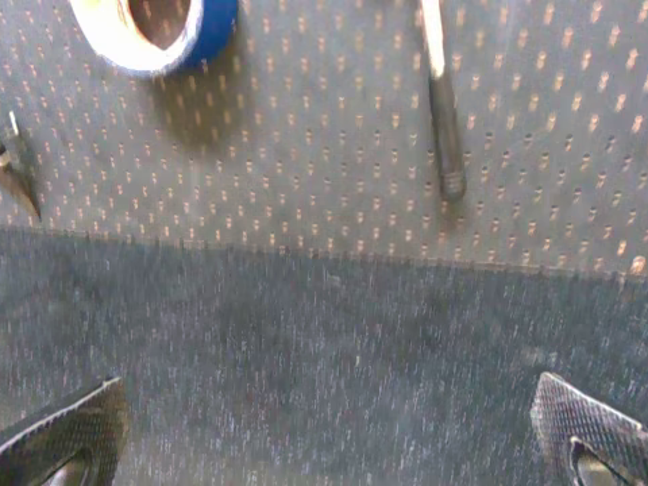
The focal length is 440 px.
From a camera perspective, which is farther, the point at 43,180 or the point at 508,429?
the point at 43,180

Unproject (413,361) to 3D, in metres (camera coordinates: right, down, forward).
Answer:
(0.057, 0.075, 0.279)

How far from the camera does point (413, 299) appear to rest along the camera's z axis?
0.328m

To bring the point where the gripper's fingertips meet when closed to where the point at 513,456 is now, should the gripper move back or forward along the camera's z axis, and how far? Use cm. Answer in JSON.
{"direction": "forward", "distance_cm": 12.4}

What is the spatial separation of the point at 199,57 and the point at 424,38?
0.494ft

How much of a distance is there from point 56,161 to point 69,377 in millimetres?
212

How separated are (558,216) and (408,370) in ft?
0.518

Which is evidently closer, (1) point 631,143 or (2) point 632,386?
(2) point 632,386

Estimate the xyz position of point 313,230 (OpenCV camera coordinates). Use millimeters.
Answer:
(-8, -11, 373)

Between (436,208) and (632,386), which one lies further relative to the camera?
(436,208)

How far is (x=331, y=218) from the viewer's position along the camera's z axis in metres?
0.363

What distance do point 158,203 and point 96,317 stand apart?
11.3 cm

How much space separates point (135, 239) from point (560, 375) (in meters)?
0.371

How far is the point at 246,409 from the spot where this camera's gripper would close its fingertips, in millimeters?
180

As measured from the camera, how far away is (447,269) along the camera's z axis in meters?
0.354

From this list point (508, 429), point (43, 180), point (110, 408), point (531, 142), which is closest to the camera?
point (110, 408)

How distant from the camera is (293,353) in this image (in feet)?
0.963

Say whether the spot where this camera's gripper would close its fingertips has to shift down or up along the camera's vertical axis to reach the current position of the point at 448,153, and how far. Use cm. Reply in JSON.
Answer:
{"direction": "up", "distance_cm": 9.4}

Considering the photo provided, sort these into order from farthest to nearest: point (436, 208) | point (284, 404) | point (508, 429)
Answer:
point (436, 208)
point (284, 404)
point (508, 429)

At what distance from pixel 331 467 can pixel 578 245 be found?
0.237m

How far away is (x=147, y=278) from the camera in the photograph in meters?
0.373

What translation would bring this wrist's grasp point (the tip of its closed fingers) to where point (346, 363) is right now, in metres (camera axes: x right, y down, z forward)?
(0.012, 0.046, 0.182)

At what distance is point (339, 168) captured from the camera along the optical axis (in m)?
0.339

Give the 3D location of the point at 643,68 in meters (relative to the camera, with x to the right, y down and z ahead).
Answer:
(0.188, -0.103, 0.256)

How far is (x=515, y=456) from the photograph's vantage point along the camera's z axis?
0.223 meters

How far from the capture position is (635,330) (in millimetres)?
286

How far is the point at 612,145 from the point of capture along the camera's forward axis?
11.09 inches
